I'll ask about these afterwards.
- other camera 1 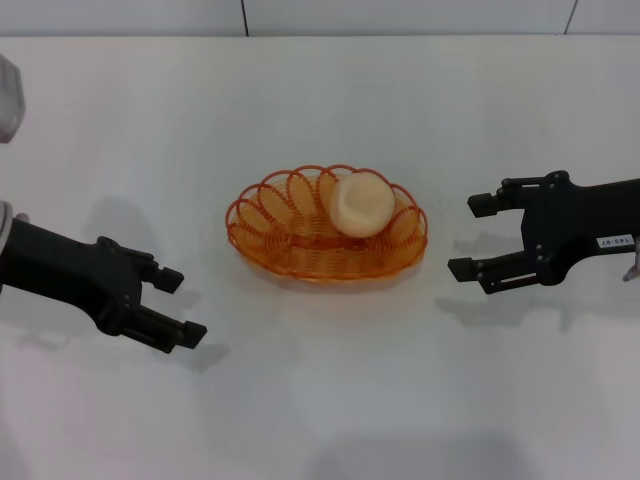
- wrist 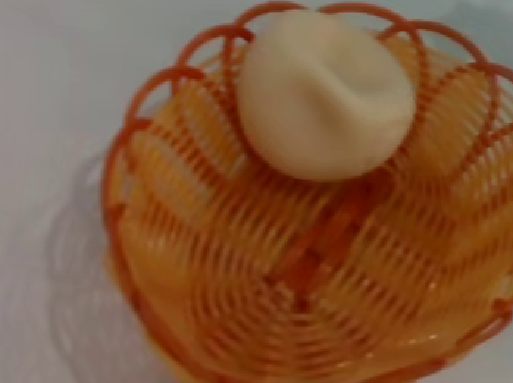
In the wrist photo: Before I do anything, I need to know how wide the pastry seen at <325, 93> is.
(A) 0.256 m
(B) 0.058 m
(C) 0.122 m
(B)

